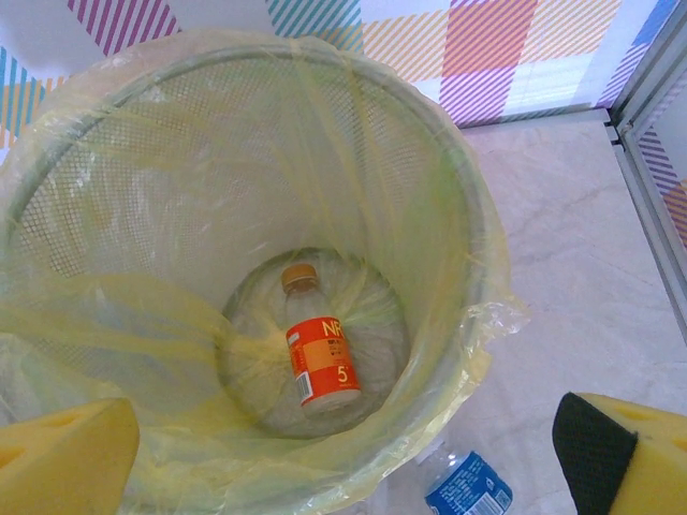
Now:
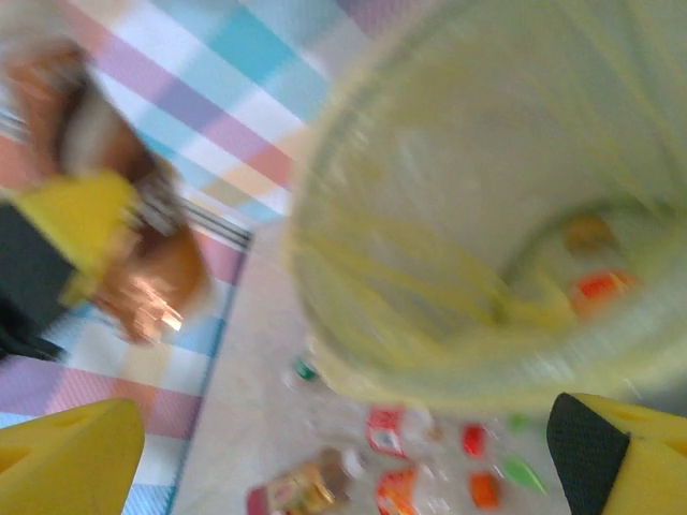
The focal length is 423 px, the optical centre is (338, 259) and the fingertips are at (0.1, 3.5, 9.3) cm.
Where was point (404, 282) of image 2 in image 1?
[131, 345]
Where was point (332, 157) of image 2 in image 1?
[39, 194]
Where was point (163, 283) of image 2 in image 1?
out of view
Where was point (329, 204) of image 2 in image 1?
[35, 264]
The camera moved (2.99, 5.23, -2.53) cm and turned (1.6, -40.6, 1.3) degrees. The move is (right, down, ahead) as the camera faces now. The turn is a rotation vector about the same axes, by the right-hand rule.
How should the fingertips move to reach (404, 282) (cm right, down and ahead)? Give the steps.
Match in image 1: (131, 345)
Lens distortion: small
Without the rotation = (131, 345) rotated by (-1.6, 40.6, -1.3) degrees = (449, 352)
Parallax in y = 352 - 282 = 70 px
Pixels from centre = 352 - 259 = 93 px
Depth = (focal length * move down - pixels from centre * move ahead) / parallax = (423 * 5.23 - 93 * (-2.53)) / 70 = (2212.29 - (-235.29)) / 70 = 2447.58 / 70 = 35.0 cm
Right of the camera = (x - centre x) * depth / focal length = (404 - 338) * 35.0 / 423 = 5.5 cm
Down from the camera = (y - centre y) * depth / focal length = (282 - 259) * 35.0 / 423 = 1.9 cm
Offset = (right, down, depth) - fingertips = (5.5, 1.9, 35.0) - (0.1, 3.5, 9.3) = (5.4, -1.6, 25.7) cm
Between the fingers? no
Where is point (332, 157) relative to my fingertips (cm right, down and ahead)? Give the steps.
Match in image 1: (39, 194)
Lens distortion: small
Without the rotation = (39, 194) rotated by (-1.6, 40.6, -1.3) degrees = (377, 220)
Parallax in y = 220 - 157 = 63 px
Pixels from centre = 220 - 259 = -39 px
Depth = (focal length * move down - pixels from centre * move ahead) / parallax = (423 * 5.23 - (-39) * (-2.53)) / 63 = (2212.29 - 98.67) / 63 = 2113.62 / 63 = 33.5 cm
Right of the camera = (x - centre x) * depth / focal length = (332 - 338) * 33.5 / 423 = -0.5 cm
Down from the camera = (y - centre y) * depth / focal length = (157 - 259) * 33.5 / 423 = -8.1 cm
Offset = (right, down, depth) - fingertips = (-0.5, -8.1, 33.5) - (0.1, 3.5, 9.3) = (-0.6, -11.6, 24.2) cm
Between the fingers? no
